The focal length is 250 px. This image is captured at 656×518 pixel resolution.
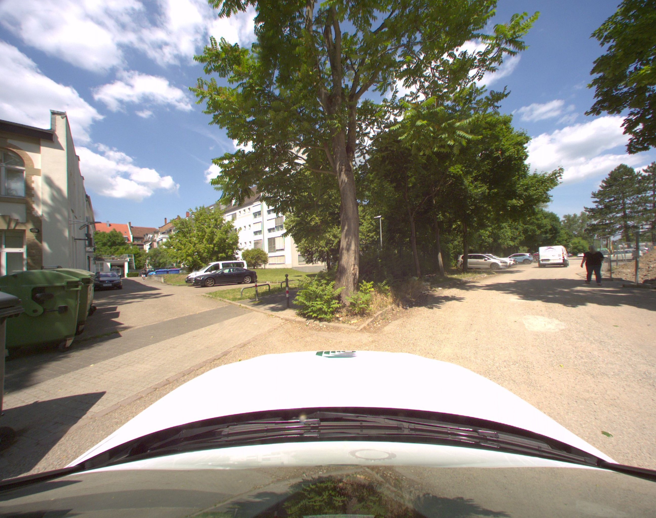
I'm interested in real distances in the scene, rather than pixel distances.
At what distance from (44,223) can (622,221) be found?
241 ft

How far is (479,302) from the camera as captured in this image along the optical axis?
7.36m

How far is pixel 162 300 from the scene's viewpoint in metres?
10.5

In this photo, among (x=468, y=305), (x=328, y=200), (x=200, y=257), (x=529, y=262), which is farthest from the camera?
(x=529, y=262)

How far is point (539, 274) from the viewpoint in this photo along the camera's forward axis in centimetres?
1558

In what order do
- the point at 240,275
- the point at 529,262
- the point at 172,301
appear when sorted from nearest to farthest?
the point at 172,301 → the point at 240,275 → the point at 529,262

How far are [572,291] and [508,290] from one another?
183 centimetres

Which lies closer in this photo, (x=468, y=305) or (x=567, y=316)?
(x=567, y=316)

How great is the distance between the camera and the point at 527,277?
1386 centimetres

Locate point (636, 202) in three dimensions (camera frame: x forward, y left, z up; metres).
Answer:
(43.01, -53.30, 9.59)

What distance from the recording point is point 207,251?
2682 cm

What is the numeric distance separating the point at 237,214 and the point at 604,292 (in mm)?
49276

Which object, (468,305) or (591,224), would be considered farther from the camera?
(591,224)

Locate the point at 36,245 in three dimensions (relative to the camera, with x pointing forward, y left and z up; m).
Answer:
(11.01, 13.27, 0.54)

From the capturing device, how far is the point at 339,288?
5.89 meters

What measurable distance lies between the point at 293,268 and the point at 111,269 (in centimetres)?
4776

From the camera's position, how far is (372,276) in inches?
327

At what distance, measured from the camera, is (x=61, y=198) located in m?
11.5

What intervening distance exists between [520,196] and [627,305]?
37.2 ft

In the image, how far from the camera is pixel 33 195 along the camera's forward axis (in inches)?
432

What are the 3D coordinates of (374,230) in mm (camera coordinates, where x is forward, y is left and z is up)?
(21224, -3654, 2338)

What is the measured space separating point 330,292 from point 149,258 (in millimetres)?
75835

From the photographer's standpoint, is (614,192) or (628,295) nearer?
(628,295)
